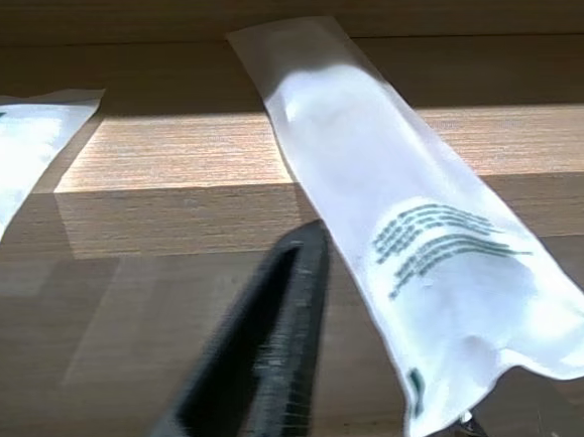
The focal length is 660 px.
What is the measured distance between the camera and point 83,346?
408 mm

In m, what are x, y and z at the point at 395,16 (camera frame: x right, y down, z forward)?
(0.052, -0.099, 0.328)

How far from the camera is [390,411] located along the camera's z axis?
1.399 feet

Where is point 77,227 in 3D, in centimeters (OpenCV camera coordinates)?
(-5.5, 0.3, 18.8)

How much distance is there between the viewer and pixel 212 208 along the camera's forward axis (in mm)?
187

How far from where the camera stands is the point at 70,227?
0.617ft

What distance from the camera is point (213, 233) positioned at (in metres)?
0.191

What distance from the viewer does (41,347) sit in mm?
410

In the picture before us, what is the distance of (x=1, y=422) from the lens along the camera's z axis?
1.442 feet

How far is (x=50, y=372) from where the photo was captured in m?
0.418

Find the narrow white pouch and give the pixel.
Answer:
[410, 226]
